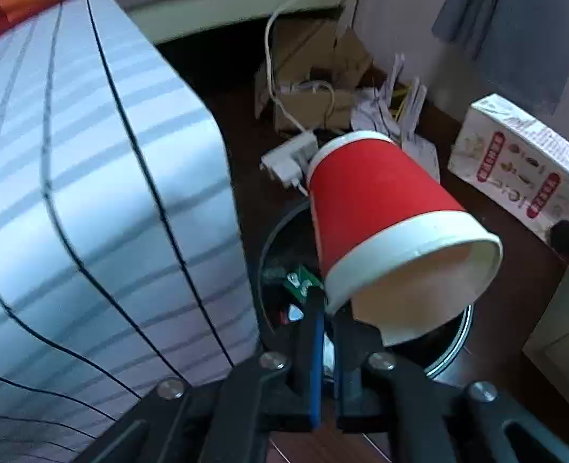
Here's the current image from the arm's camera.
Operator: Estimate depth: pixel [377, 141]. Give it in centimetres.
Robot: 14.2 cm.
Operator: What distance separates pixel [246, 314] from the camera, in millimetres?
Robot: 244 mm.
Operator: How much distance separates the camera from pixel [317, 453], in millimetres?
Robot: 417 mm.
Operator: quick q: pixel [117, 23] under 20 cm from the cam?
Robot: No.
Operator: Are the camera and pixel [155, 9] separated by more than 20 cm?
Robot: Yes.
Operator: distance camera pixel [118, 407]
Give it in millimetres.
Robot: 237 mm.
